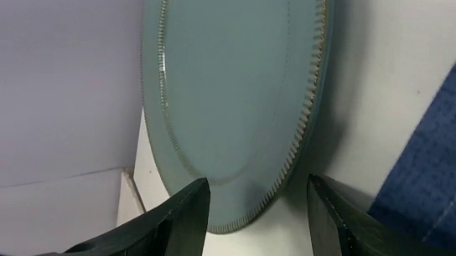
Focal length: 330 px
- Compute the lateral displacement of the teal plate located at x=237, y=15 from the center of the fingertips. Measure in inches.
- 0.5 inches left.
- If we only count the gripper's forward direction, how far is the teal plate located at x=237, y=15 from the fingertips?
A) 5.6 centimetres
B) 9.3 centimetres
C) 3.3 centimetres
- B)
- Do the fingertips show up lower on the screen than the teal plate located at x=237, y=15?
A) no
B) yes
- B)
